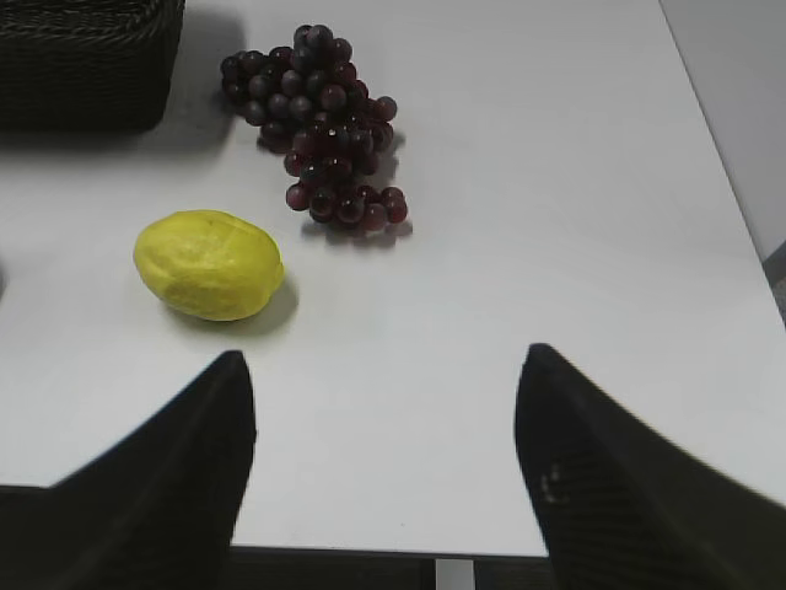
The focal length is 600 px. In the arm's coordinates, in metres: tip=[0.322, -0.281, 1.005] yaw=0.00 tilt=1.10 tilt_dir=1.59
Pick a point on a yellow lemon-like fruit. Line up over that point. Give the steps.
Yellow lemon-like fruit: pixel (210, 263)
Going straight down, the gripper lands: below the picture
Offset right in the picture: about -0.103 m
Offset up in the picture: about 0.167 m
Picture right, in the arm's axes = (cos(yaw), sin(yaw)) = (cos(0.00), sin(0.00)) = (1.000, 0.000)
Picture up, in the arm's axes = (-sin(yaw), cos(yaw)) = (0.000, 1.000)
Move = offset right * picture right + offset up * picture up = -0.103 * (1.000, 0.000) + 0.167 * (0.000, 1.000) = (-0.103, 0.167) m
New position = tip + move = (0.322, -0.281) + (-0.103, 0.167) = (0.219, -0.114) m
Length of the move = sqrt((-0.103)^2 + 0.167^2) = 0.196 m
Lined up already (within 0.02 m)? 0.196 >= 0.02, so no
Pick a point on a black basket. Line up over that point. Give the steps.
Black basket: pixel (86, 63)
Going straight down, the gripper lands: below the picture
Offset right in the picture: about -0.204 m
Offset up in the picture: about 0.317 m
Picture right, in the arm's axes = (cos(yaw), sin(yaw)) = (cos(0.00), sin(0.00)) = (1.000, 0.000)
Picture up, in the arm's axes = (-sin(yaw), cos(yaw)) = (0.000, 1.000)
Move = offset right * picture right + offset up * picture up = -0.204 * (1.000, 0.000) + 0.317 * (0.000, 1.000) = (-0.204, 0.317) m
New position = tip + move = (0.322, -0.281) + (-0.204, 0.317) = (0.118, 0.036) m
Length of the move = sqrt((-0.204)^2 + 0.317^2) = 0.377 m
Lined up already (within 0.02 m)? 0.377 >= 0.02, so no
